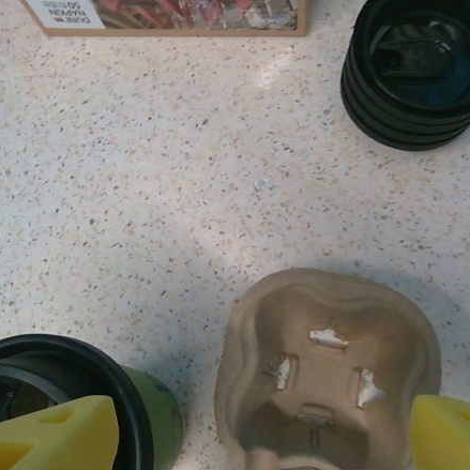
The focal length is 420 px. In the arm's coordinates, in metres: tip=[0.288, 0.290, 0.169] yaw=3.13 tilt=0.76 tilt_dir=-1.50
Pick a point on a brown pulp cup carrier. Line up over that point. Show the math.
Brown pulp cup carrier: at (330, 358)
Where the gripper would land: (282, 400)
Error right in the picture ~ 0.029 m
Error up in the picture ~ 0.023 m
Picture right, in the arm's axes = (cos(yaw), sin(yaw)) = (cos(3.13), sin(3.13)) = (-1.000, 0.012)
Picture up, in the arm's axes = (-sin(yaw), cos(yaw)) = (-0.012, -1.000)
Move = error right * picture right + error up * picture up = 0.029 * (-1.000, 0.012) + 0.023 * (-0.012, -1.000) = (-0.029, -0.023) m
New position = tip + move = (0.288, 0.290) + (-0.029, -0.023) = (0.259, 0.267) m
Length of the move = sqrt((-0.029)**2 + (-0.023)**2) = 0.037 m
Lined up before the move (within 0.02 m)? 0.037 >= 0.02, so no
